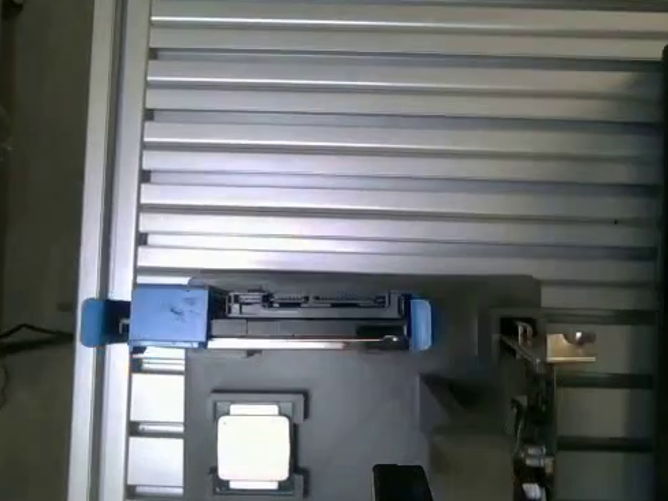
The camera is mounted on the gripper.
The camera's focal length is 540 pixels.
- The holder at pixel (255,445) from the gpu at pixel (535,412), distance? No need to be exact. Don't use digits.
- Sixteen centimetres
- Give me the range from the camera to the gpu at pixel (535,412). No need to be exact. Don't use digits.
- Twenty-seven centimetres
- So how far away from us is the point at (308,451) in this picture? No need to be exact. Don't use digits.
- Thirty-two centimetres
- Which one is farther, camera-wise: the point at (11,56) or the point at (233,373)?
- The point at (11,56)
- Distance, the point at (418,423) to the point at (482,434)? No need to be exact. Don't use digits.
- Fourteen centimetres
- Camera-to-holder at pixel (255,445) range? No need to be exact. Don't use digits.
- Thirty-one centimetres
